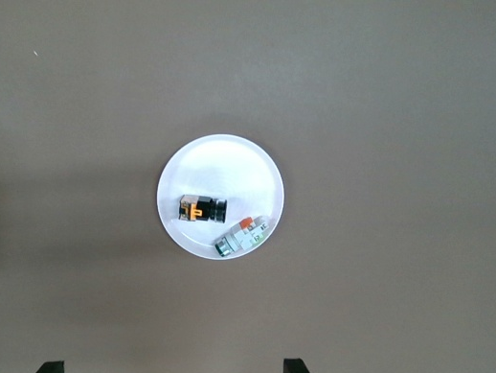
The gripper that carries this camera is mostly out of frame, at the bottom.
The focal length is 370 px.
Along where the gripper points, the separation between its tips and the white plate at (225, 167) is 39 cm.
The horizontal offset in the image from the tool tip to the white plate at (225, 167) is 5 cm to the right.
